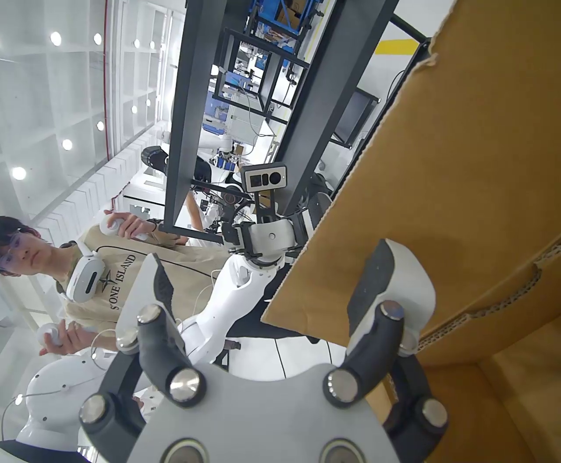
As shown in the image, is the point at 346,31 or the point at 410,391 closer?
the point at 410,391

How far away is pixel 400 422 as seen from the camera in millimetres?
64

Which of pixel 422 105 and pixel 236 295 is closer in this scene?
pixel 422 105

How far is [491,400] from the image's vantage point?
0.632 ft

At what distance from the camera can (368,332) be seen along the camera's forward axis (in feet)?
0.227

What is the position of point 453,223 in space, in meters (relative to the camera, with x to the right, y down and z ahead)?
(0.093, -0.006, 0.103)

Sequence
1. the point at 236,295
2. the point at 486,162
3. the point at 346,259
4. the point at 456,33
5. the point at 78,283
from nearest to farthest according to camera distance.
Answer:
the point at 456,33 → the point at 486,162 → the point at 346,259 → the point at 236,295 → the point at 78,283

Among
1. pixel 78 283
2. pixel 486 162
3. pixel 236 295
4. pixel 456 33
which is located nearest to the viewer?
pixel 456 33

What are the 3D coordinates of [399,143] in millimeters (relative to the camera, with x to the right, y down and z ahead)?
(54, -39, 86)

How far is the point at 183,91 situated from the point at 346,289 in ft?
1.624

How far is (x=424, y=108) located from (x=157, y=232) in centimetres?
87.8

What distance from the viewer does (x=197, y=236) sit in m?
0.635

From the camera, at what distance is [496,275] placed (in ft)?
0.388

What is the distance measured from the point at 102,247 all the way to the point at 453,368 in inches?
37.14

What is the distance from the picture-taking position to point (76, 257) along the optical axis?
0.723 meters

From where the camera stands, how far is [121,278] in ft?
2.335

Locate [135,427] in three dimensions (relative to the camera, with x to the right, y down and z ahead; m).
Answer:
(-0.041, 0.057, 0.061)

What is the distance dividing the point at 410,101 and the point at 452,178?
41 mm

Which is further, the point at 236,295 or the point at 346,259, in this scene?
the point at 236,295

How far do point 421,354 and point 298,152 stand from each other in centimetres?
56.6

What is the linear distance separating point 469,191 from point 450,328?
0.388 ft

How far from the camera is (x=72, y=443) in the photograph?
12.21 inches

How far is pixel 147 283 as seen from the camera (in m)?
0.095
